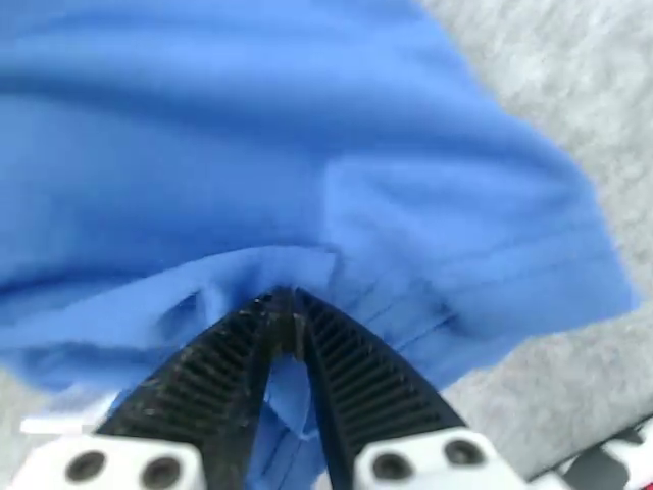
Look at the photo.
Question: So how far is the blue shirt at (306, 153) from the surface at (90, 103)? No need to be exact.
Answer: approx. 59 millimetres

Question: Say the depth of the surface at (260, 228). No need to be exact.
Answer: approx. 138 millimetres

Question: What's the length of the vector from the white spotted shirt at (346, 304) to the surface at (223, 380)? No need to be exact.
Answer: no white spotted shirt visible

